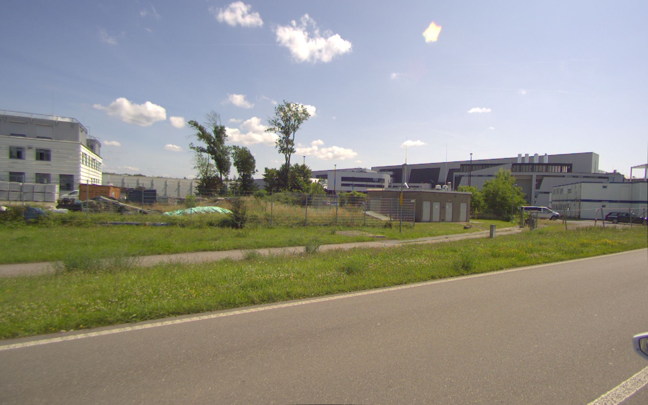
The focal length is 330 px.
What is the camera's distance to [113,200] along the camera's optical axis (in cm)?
2439

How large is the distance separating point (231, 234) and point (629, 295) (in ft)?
52.0

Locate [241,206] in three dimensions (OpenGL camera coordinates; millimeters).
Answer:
(-5436, -78, -21184)

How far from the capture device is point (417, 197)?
115 ft

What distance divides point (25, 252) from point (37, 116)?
55.2 meters

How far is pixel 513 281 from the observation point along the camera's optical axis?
6.66 m

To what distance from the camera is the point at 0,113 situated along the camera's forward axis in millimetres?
49686

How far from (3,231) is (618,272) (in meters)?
21.9

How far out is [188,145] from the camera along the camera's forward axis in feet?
219

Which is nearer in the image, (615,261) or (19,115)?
(615,261)

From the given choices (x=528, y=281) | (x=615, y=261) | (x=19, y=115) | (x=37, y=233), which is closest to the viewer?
(x=528, y=281)

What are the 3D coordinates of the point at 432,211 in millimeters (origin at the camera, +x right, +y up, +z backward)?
(11522, -667, -35964)

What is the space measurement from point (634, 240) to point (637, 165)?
5625cm

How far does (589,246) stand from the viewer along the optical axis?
11700 mm

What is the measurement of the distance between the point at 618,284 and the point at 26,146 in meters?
68.8

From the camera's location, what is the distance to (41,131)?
52021 millimetres

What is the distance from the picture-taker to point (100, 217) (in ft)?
58.3

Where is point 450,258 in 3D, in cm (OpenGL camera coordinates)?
(303, -126, -816)

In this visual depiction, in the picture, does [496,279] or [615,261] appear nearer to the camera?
[496,279]

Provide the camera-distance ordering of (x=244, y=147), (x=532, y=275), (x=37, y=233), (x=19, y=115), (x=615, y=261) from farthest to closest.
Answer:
(x=244, y=147) > (x=19, y=115) > (x=37, y=233) > (x=615, y=261) > (x=532, y=275)

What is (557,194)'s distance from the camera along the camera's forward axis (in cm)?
6222

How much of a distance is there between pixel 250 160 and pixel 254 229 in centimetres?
5919

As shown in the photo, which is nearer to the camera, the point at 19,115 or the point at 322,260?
the point at 322,260
